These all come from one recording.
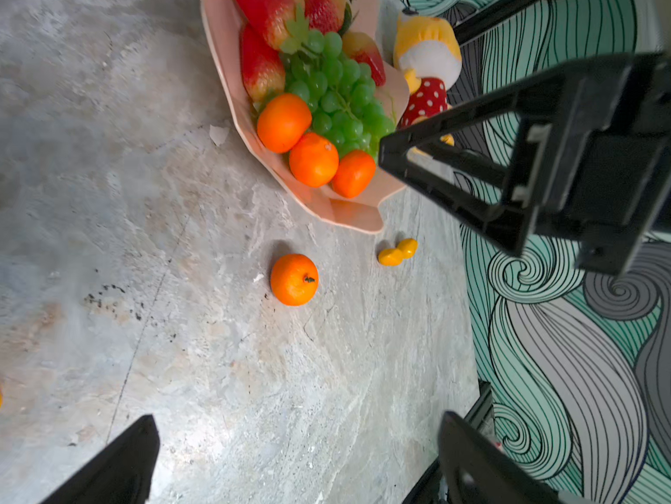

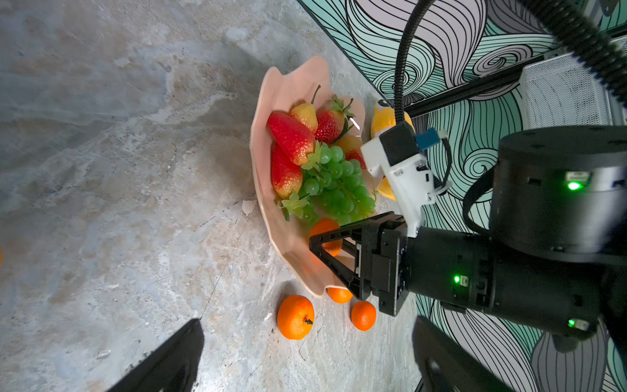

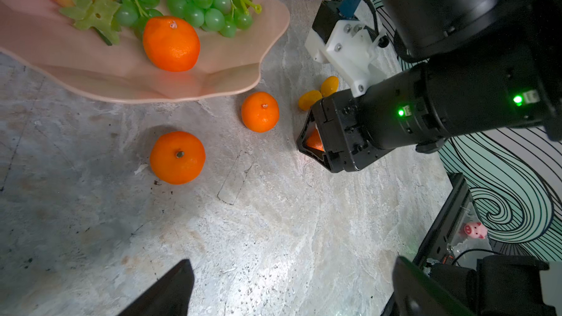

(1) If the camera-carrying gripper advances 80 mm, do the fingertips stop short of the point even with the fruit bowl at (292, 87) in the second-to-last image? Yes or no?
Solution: yes
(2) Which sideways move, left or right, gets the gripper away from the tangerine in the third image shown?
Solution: right
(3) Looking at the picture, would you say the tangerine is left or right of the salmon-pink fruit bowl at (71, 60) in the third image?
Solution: right
